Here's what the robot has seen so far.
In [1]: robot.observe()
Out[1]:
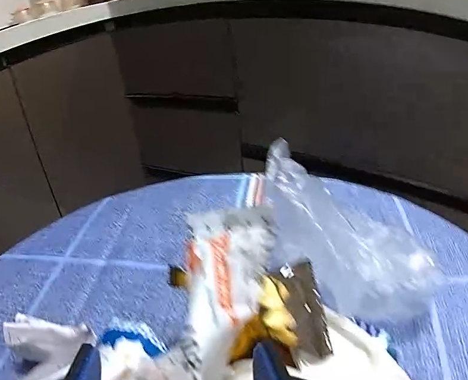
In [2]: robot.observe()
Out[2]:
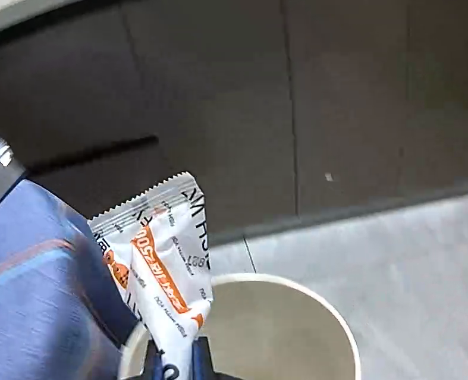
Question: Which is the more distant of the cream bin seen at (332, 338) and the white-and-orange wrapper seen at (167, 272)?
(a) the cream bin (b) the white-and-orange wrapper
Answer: a

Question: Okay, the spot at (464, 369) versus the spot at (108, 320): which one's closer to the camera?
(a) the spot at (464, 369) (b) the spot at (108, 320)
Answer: b

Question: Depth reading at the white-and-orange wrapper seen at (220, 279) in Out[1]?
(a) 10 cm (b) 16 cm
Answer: b

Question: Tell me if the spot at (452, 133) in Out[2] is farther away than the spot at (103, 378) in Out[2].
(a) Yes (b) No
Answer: a

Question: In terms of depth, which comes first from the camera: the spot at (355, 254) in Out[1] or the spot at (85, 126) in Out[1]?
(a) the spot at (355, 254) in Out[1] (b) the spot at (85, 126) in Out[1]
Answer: a

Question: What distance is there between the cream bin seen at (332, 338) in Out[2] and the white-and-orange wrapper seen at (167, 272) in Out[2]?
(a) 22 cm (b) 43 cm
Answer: a

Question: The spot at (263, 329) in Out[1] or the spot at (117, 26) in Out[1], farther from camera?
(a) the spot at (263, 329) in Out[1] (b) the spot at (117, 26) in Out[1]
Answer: b

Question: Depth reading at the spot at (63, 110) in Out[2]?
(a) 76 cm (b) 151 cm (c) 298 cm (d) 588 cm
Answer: a

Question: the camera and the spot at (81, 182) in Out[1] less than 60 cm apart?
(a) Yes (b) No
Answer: b

